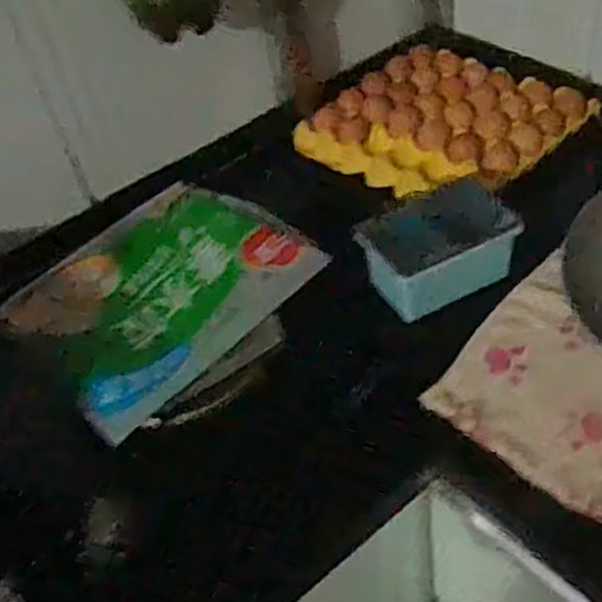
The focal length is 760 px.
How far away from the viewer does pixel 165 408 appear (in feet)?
2.29

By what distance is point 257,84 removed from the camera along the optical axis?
118.0cm

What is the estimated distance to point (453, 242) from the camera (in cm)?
78.9

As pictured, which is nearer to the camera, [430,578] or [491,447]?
[491,447]

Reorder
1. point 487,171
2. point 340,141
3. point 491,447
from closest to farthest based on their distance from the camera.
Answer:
point 491,447 < point 487,171 < point 340,141

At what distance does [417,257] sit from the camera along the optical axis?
77.8 centimetres

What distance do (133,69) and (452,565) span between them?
30.66 inches

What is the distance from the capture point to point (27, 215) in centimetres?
93.6

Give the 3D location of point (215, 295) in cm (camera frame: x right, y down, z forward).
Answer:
(-8.5, -0.6, 76.1)

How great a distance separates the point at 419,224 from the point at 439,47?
44.2cm

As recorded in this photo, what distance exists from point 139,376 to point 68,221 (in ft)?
1.21

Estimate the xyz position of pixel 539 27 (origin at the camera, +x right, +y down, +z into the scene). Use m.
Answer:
(0.329, -0.377, 1.027)

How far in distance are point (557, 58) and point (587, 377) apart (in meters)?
0.52

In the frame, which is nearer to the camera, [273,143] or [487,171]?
[487,171]

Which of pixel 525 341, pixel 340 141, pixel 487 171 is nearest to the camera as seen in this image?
pixel 525 341

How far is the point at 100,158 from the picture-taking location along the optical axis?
985mm

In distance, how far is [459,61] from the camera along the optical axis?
3.610ft

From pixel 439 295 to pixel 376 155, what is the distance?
27.9 cm

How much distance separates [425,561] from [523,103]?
617mm

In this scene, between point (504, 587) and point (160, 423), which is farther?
point (504, 587)

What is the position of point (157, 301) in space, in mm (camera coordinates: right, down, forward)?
(-142, 0, 760)

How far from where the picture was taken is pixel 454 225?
31.77 inches

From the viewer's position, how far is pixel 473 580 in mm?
1015
